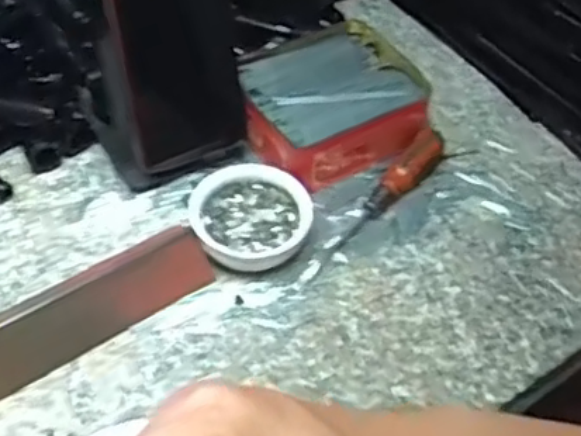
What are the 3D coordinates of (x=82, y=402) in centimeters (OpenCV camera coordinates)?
(-11.1, 9.7, 46.9)

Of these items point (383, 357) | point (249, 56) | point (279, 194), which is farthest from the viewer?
point (249, 56)

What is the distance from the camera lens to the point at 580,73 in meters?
0.63

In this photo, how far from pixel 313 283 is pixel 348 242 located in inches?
1.46

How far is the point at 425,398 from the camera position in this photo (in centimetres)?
47.9

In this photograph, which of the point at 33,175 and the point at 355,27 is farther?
the point at 355,27

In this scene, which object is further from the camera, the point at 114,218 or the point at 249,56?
the point at 249,56

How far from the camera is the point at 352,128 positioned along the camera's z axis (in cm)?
58.1

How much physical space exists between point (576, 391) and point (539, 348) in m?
0.57

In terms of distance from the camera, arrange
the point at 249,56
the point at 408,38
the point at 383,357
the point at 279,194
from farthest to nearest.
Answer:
1. the point at 408,38
2. the point at 249,56
3. the point at 279,194
4. the point at 383,357

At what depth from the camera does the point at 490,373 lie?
0.49m

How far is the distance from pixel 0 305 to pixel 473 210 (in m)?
0.31

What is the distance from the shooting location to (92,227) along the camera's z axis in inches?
21.51

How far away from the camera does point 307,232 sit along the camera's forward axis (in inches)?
20.99

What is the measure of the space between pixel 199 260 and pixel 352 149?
0.14m

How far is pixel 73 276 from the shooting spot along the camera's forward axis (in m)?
0.51

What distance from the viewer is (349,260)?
1.769 feet

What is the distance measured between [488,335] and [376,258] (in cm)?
8.5

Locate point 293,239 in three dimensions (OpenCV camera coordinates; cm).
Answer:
(0.2, 1.3, 52.7)

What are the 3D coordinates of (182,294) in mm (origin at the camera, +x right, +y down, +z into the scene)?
(-64, 45, 514)

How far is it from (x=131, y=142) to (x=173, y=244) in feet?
0.26

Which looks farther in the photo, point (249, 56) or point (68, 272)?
point (249, 56)

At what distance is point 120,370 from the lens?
48.2 cm
